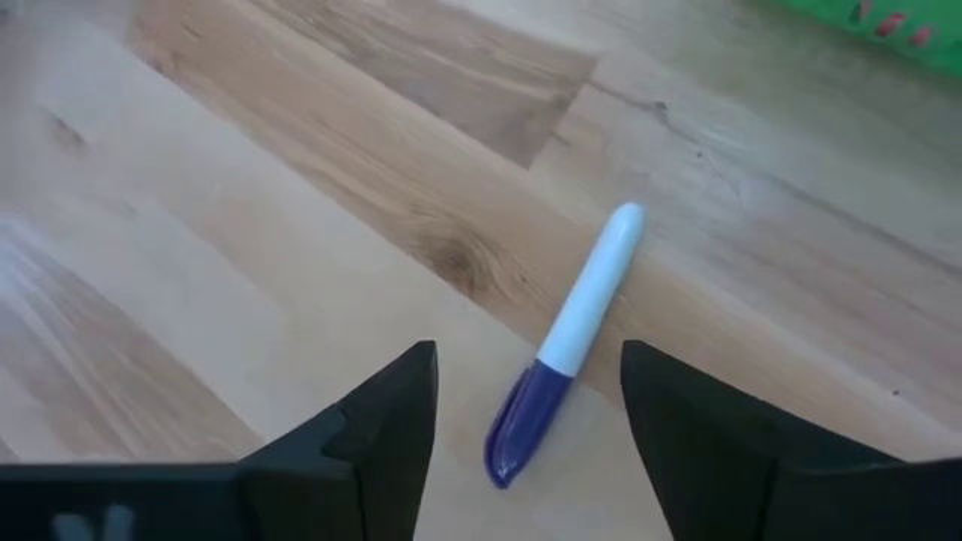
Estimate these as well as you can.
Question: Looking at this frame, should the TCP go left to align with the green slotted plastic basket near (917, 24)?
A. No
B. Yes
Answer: A

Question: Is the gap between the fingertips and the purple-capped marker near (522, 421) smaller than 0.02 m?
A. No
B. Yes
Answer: A

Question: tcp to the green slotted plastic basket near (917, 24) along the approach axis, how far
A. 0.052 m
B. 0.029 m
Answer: B

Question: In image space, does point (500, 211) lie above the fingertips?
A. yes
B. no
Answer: A

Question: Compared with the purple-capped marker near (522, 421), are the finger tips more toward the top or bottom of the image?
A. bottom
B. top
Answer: B

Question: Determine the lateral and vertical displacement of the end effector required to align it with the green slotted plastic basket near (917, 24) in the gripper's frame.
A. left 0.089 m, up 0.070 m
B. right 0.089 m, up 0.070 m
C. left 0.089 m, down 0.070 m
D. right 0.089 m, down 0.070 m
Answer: B

